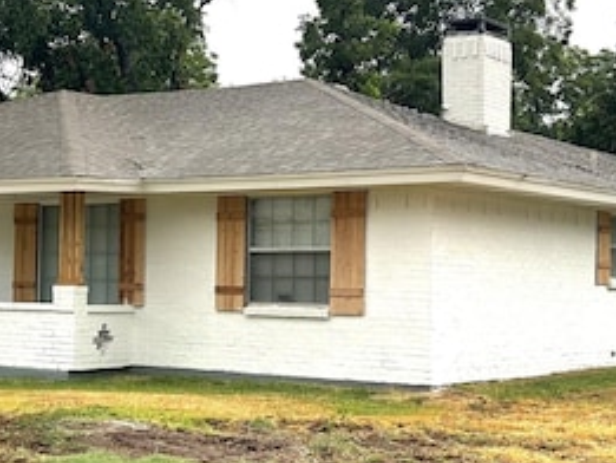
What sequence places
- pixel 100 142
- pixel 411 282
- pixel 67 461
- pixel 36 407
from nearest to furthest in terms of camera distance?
pixel 67 461 → pixel 36 407 → pixel 411 282 → pixel 100 142

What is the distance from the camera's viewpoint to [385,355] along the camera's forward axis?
13.5m

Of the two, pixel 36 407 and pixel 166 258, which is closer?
pixel 36 407

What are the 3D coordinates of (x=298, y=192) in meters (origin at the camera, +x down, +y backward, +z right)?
(-0.42, -14.06, -0.10)

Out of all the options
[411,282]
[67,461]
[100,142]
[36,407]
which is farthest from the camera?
[100,142]

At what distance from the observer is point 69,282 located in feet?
46.7

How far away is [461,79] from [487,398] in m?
7.54

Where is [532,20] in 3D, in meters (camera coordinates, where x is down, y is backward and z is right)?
(-6.36, -39.06, 6.73)

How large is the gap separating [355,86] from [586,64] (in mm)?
10392

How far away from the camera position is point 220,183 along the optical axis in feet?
45.6

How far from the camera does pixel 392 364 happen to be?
1349 cm

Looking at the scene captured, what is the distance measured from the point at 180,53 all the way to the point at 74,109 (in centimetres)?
1498

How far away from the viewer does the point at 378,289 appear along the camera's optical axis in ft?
44.5

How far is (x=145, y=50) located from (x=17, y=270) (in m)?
16.3

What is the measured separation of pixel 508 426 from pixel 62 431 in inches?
148

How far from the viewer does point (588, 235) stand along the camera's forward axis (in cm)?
1651

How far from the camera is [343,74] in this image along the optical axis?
3657 cm

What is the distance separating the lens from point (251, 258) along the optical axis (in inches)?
570

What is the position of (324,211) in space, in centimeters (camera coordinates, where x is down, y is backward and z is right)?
(-22, -1405, 18)

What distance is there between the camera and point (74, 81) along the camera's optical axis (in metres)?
31.5

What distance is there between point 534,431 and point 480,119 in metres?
9.49

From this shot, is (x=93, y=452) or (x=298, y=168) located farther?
(x=298, y=168)
